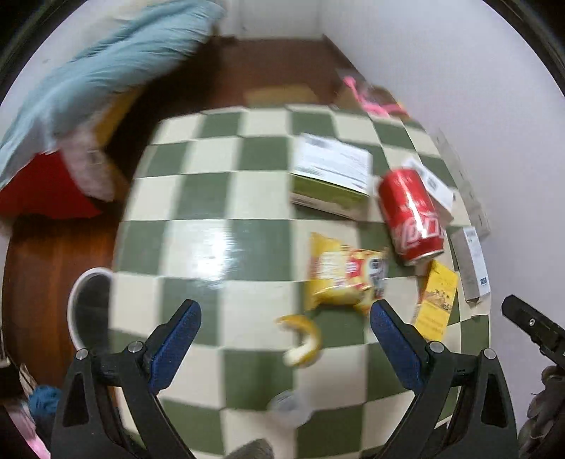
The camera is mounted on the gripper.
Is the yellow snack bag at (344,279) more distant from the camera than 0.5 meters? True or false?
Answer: False.
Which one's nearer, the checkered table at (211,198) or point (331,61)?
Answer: The checkered table at (211,198) is nearer the lens.
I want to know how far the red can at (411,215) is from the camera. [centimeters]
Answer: Its depth is about 20.7 centimeters.
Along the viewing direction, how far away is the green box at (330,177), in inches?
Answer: I'd estimate 8.4 inches.
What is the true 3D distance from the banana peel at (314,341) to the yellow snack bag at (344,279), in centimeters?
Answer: 6.6 centimeters
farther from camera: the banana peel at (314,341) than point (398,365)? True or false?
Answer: True.
